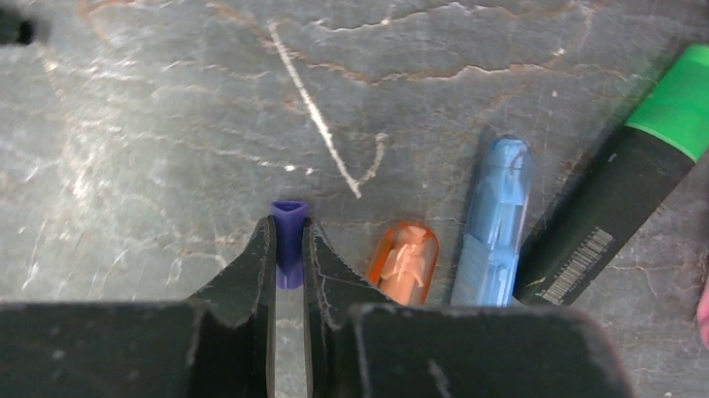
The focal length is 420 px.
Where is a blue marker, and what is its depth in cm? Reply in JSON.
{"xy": [488, 262], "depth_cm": 14.1}
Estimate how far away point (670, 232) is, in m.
0.164
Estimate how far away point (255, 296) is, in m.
0.081
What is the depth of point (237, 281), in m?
0.089
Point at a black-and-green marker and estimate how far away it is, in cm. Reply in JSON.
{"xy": [648, 155], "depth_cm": 14.0}
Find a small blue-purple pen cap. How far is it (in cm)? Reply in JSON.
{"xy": [287, 211], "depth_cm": 14.5}
